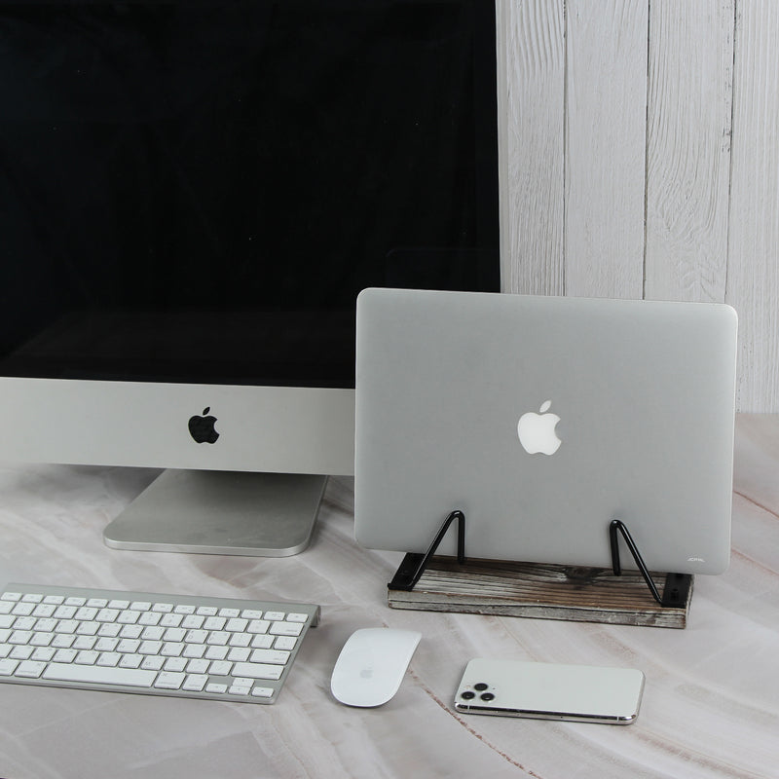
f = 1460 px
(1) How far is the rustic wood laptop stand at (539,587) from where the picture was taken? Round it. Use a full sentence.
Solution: In this image, the depth of the rustic wood laptop stand at (539,587) is roughly 1.3 metres.
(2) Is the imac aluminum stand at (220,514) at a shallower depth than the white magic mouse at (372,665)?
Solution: Nope.
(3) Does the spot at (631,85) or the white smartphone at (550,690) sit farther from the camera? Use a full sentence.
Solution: Between the spot at (631,85) and the white smartphone at (550,690), the greater distance from the camera belongs to the spot at (631,85).
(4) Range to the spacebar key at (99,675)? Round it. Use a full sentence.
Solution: The estimated depth of the spacebar key at (99,675) from the camera is 1.1 metres.
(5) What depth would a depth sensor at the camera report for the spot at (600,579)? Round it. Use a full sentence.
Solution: The spot at (600,579) lies at roughly 1.3 metres from the camera.
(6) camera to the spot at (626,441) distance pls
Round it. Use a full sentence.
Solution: Seen from the camera, the spot at (626,441) lies at a depth of 1.2 metres.
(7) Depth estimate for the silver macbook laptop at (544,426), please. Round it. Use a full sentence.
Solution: As far as I can tell, the silver macbook laptop at (544,426) is 1.2 metres from the camera.
